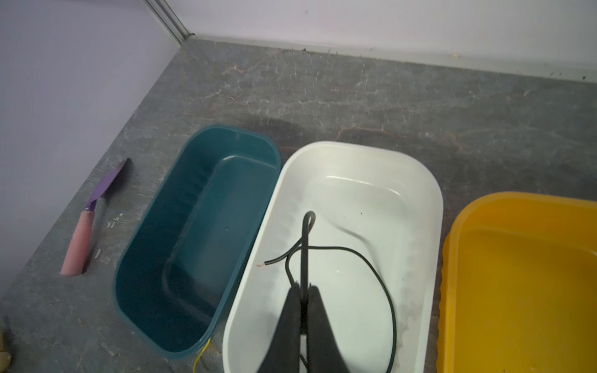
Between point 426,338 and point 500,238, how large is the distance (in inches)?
5.33

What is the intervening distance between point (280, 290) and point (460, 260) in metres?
0.20

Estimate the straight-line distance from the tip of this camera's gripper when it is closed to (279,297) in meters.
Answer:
0.18

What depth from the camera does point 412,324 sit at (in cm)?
17.9

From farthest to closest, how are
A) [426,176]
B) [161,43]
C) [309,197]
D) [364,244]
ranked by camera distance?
[161,43] → [309,197] → [364,244] → [426,176]

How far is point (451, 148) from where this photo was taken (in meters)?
0.26

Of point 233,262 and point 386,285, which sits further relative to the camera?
point 233,262

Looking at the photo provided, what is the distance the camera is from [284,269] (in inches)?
10.28

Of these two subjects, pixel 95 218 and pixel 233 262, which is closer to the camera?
pixel 233 262

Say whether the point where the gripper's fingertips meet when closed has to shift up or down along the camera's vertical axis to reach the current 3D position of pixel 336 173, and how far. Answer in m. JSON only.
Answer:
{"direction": "up", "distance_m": 0.058}

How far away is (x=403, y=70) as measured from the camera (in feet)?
1.07

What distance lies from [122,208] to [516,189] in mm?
592

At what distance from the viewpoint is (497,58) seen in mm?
296

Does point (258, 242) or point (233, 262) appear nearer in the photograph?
point (258, 242)

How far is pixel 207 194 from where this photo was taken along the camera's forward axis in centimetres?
33.9

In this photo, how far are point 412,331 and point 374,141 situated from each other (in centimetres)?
20.9

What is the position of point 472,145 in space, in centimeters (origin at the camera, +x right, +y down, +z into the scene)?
(21.0, -3.9, 25.8)

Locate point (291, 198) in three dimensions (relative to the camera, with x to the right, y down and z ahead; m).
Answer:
(-0.013, 0.023, 0.260)

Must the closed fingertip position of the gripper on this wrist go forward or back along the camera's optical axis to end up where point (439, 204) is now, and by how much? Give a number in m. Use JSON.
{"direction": "forward", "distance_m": 0.089}

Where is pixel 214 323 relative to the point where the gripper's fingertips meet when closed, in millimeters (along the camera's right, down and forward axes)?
(-84, 81, 108)

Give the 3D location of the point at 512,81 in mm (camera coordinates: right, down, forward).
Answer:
(276, -120, 273)

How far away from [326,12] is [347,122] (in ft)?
0.64

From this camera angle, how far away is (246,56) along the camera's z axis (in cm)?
44.8

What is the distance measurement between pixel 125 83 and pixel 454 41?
0.68 metres

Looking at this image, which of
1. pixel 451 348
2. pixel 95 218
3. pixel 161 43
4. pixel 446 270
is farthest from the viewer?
pixel 161 43

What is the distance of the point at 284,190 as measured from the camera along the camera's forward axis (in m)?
0.24

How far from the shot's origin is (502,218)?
0.652ft
